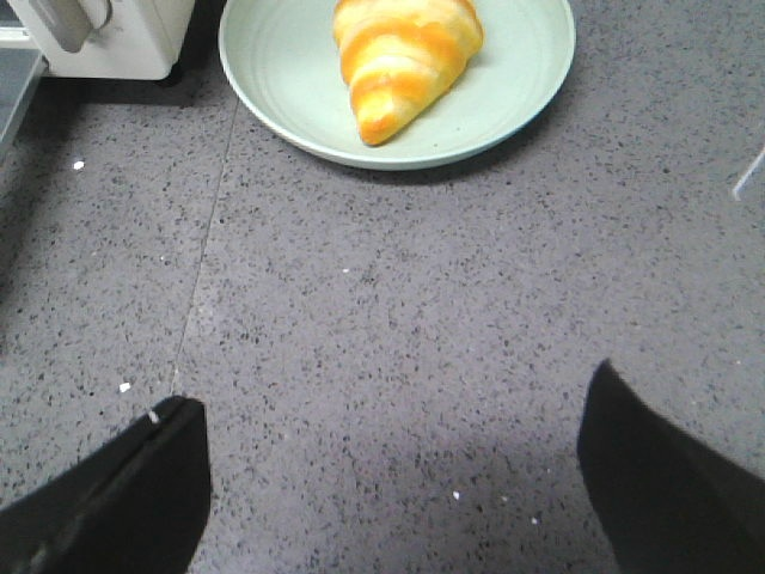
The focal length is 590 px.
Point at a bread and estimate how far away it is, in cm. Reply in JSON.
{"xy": [404, 48], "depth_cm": 30.4}
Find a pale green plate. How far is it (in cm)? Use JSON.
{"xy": [280, 60], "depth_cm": 34.8}
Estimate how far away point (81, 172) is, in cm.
32.1
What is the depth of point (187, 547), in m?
0.11
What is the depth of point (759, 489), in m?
0.08
